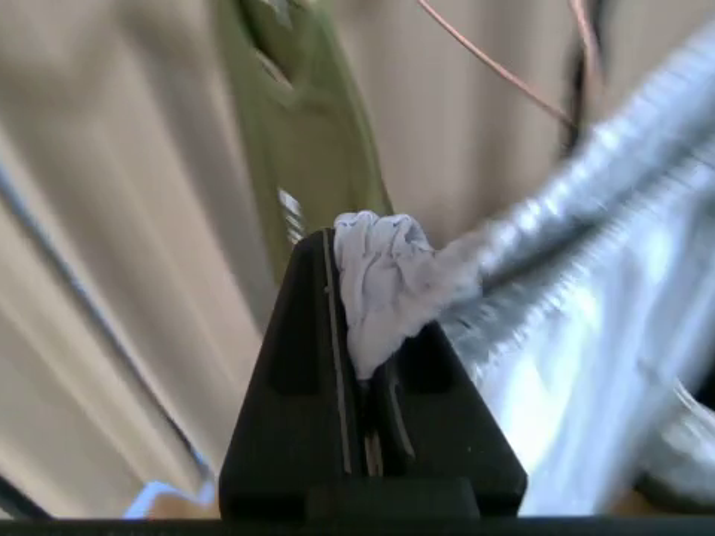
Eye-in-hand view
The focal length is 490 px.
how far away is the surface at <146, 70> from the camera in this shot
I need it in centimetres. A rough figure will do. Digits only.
54
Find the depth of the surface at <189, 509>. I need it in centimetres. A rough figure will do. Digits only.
103
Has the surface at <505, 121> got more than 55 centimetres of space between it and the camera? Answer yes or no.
yes
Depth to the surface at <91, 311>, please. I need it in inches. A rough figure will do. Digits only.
27
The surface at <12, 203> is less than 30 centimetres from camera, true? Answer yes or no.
no
